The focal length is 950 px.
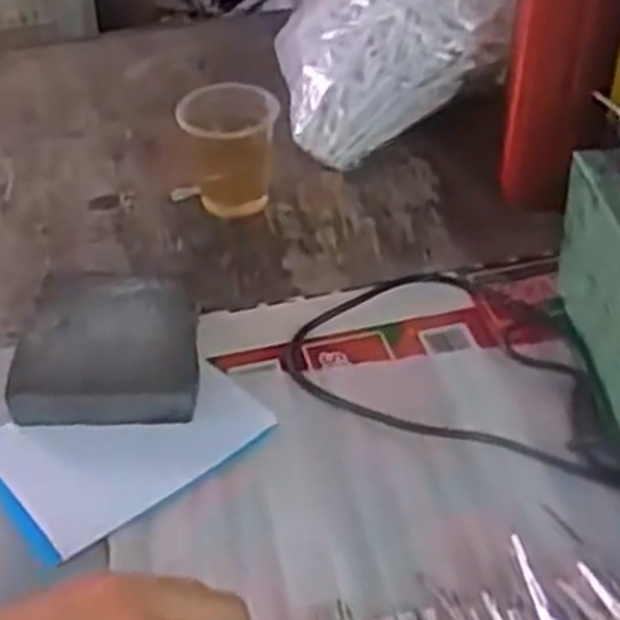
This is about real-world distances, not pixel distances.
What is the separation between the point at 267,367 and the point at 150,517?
0.12 meters

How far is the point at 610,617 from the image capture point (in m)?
0.39

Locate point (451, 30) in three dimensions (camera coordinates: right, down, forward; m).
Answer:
(0.094, -0.186, 0.627)

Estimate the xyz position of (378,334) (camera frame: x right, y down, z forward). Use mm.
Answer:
(40, 14, 561)

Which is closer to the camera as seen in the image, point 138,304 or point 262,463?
point 262,463

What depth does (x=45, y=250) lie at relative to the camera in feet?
2.05

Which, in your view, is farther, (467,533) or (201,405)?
(201,405)

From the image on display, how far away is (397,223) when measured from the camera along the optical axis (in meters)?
0.64

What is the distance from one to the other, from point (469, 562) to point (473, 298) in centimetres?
18.6

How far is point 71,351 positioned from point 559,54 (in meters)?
0.34

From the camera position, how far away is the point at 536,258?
0.61m

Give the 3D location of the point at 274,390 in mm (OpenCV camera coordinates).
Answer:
(-20, 44, 532)

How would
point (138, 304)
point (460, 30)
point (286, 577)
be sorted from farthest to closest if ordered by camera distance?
point (460, 30)
point (138, 304)
point (286, 577)

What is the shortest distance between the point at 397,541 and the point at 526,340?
149 mm

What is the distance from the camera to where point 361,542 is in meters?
0.46

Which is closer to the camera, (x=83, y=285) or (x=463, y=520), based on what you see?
(x=463, y=520)

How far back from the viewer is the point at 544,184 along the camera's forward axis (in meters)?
0.63

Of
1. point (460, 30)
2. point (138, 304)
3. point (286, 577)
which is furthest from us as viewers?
point (460, 30)

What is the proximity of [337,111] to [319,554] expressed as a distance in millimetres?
335

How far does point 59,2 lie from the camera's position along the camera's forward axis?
3.999ft

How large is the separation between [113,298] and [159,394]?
82 mm

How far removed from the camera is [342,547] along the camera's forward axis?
0.46 m

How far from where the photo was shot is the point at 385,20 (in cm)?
63.0
